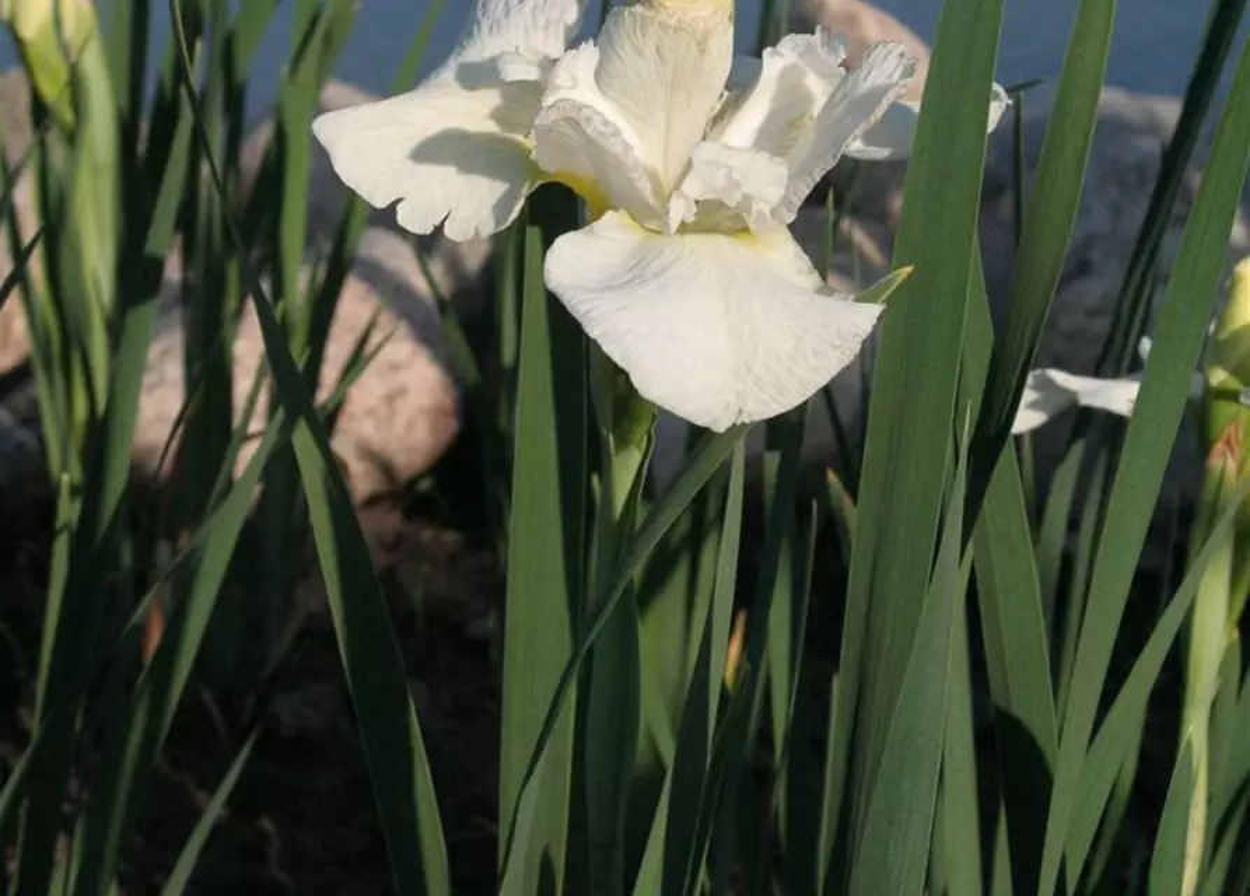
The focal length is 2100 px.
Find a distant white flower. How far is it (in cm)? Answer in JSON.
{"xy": [1086, 394], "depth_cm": 47.4}
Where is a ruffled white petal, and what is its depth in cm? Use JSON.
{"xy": [708, 317], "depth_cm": 35.1}
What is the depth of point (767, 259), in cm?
37.1
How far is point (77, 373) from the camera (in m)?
0.593
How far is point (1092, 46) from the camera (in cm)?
37.4
